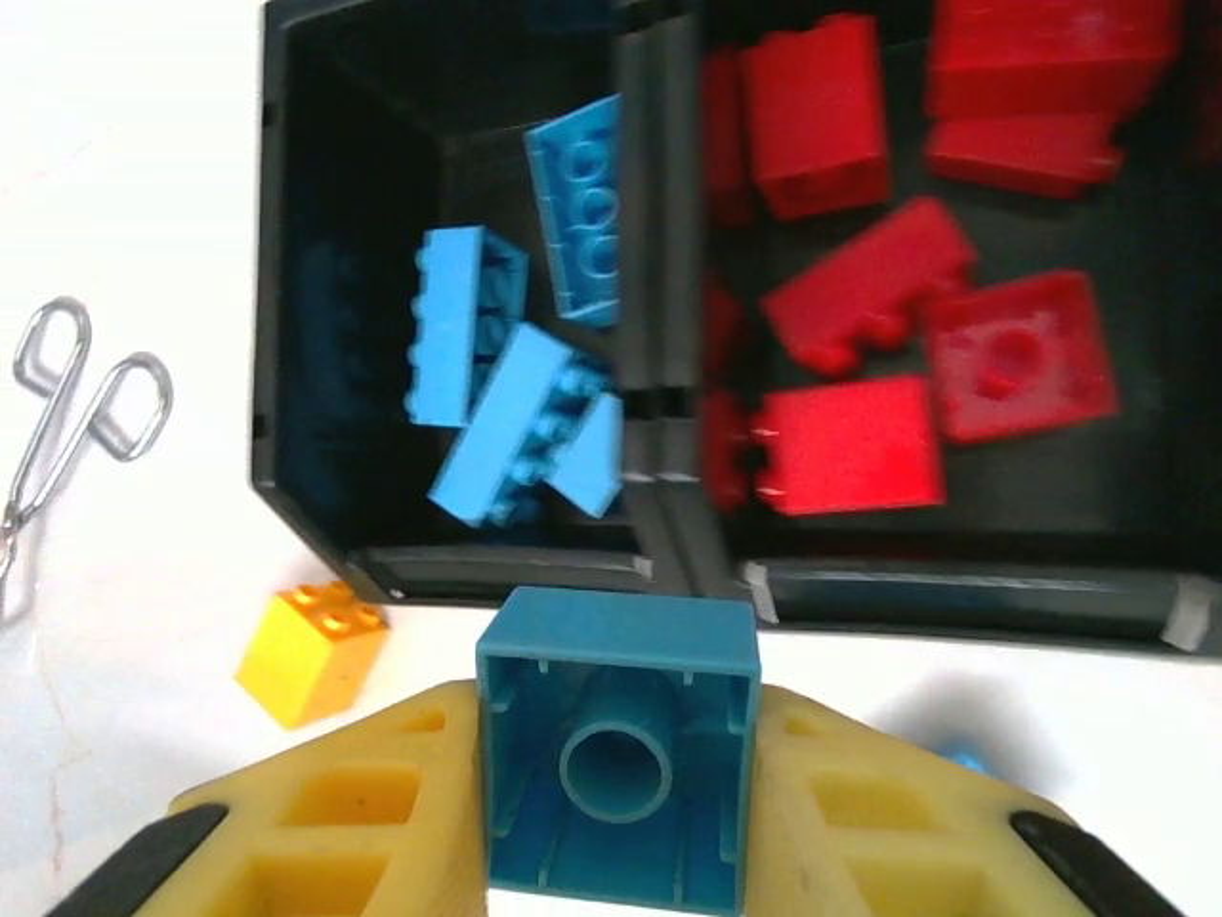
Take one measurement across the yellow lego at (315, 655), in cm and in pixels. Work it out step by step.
Physical span ~ 4.3 cm
Edge pixels: (259, 626), (363, 680)
Span in the image = sqrt((363 - 259)**2 + (680 - 626)**2) = 117 px
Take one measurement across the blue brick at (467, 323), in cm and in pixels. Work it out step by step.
Physical span ~ 6.3 cm
Edge pixels: (459, 426), (475, 228)
Span in the image = sqrt((475 - 459)**2 + (426 - 228)**2) = 199 px
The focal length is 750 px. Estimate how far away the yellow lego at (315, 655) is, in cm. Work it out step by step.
Distance from the camera = focal length * physical span / span in the image = 750 * 4.3 / 117 = 27.6 cm
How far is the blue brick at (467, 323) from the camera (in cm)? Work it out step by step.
Distance from the camera = focal length * physical span / span in the image = 750 * 6.3 / 199 = 23.7 cm
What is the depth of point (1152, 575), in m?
0.156
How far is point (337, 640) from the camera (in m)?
0.260
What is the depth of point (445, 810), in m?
0.063
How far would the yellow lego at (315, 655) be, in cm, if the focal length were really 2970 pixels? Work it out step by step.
Distance from the camera = focal length * physical span / span in the image = 2970 * 4.3 / 117 = 109.2 cm
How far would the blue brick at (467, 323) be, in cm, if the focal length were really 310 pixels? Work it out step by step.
Distance from the camera = focal length * physical span / span in the image = 310 * 6.3 / 199 = 9.8 cm
